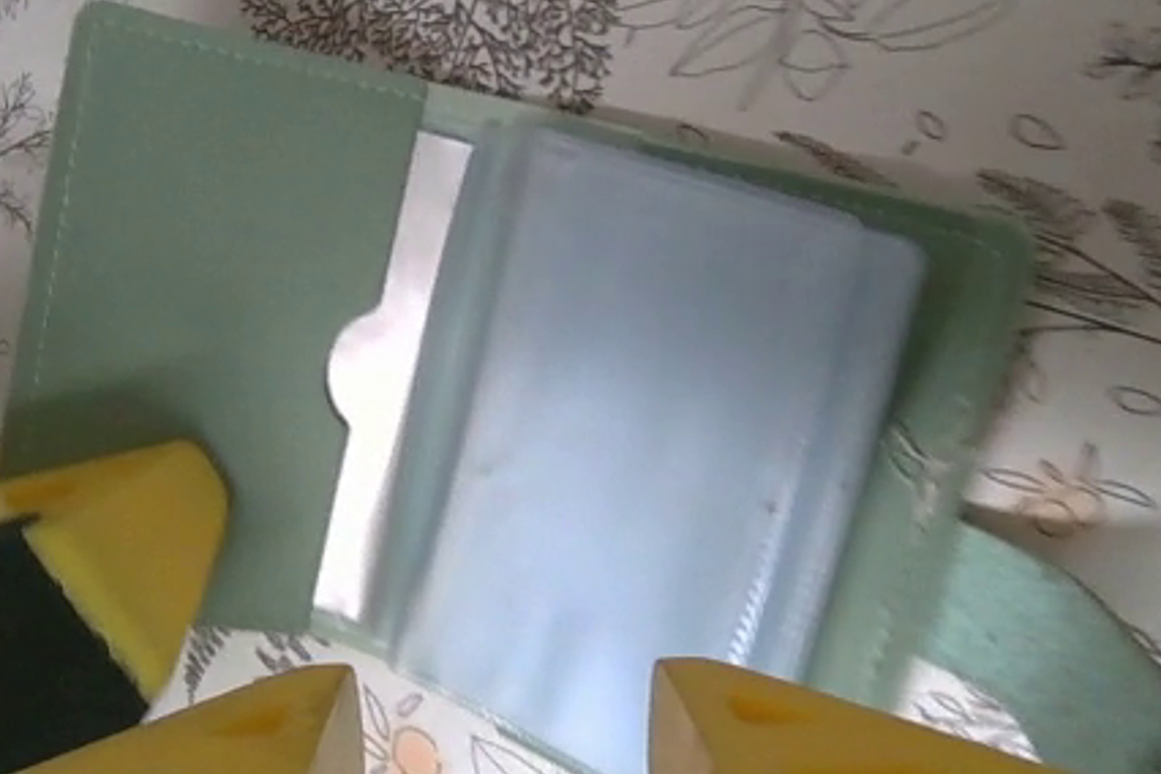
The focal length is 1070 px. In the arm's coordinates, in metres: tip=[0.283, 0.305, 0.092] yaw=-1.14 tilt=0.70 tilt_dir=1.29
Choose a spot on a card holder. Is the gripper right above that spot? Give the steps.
Card holder: pixel (677, 388)
Spot straight below the gripper: (764, 546)
Offset right in the picture ≈ -0.013 m
Offset up in the picture ≈ 0.022 m
Picture right, in the arm's axes = (cos(yaw), sin(yaw)) = (cos(-1.14), sin(-1.14)) = (0.418, -0.909)
Picture up, in the arm's axes = (-sin(yaw), cos(yaw)) = (0.909, 0.418)
Move = offset right × picture right + offset up × picture up = -0.013 × (0.418, -0.909) + 0.022 × (0.909, 0.418) = (0.015, 0.021) m
Goal = tip + move = (0.283, 0.305) + (0.015, 0.021) = (0.298, 0.326) m
Length of the move = √(0.015² + 0.021²) = 0.026 m
Lined up (within 0.02 m)? 0.026 ≥ 0.02, so no
